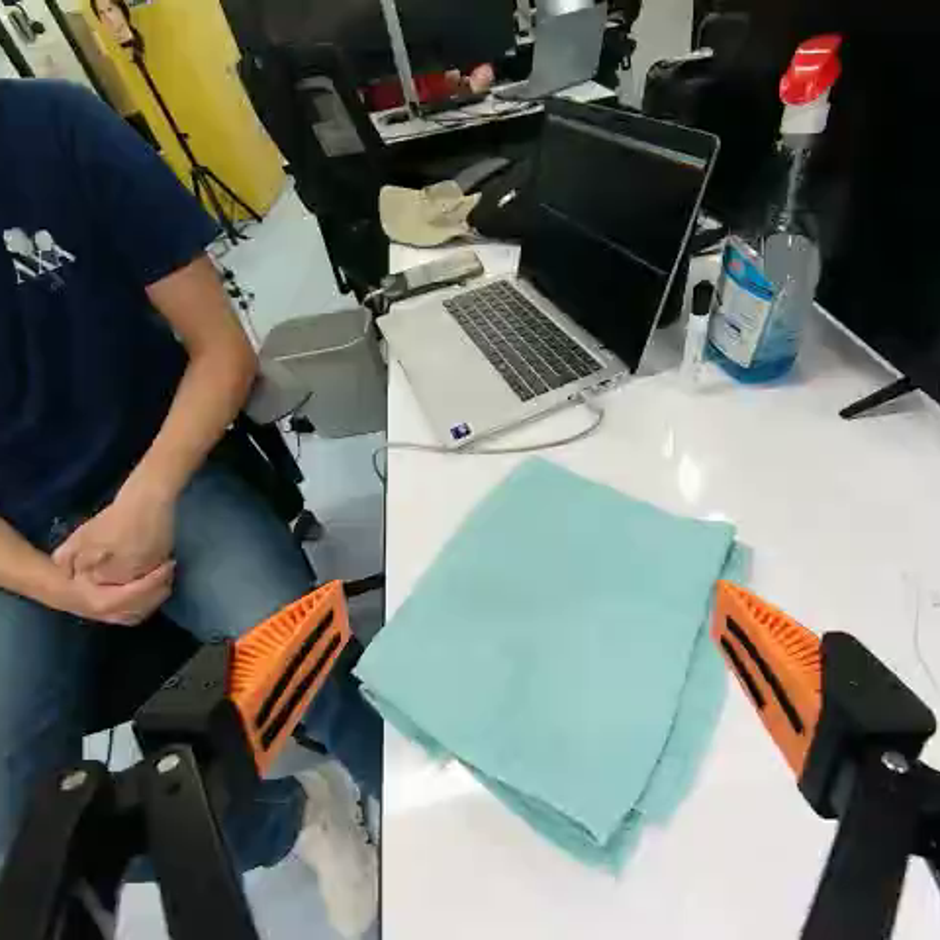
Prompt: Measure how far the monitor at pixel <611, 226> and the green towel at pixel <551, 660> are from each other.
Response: 18 inches

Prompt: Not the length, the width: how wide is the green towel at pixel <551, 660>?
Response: 9 inches

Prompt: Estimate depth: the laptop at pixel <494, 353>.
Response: 22 inches

